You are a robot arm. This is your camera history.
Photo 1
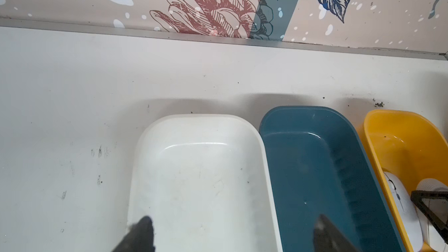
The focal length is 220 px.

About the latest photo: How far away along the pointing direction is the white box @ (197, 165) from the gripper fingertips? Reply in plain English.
Approx. 192 mm.
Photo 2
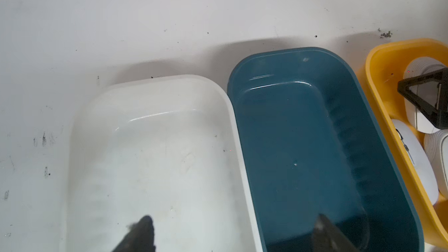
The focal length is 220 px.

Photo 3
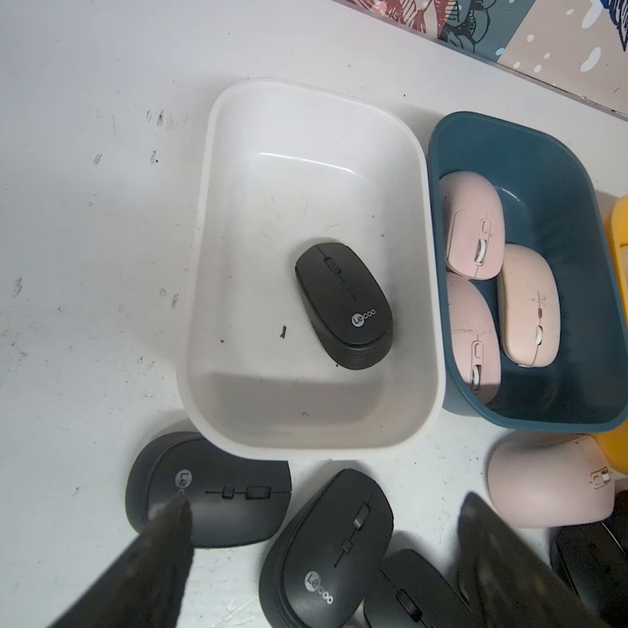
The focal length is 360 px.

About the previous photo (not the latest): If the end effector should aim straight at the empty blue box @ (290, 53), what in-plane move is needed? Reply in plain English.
Just 74 mm right and 8 mm up.
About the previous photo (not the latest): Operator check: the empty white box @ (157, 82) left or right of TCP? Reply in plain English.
My answer: left.
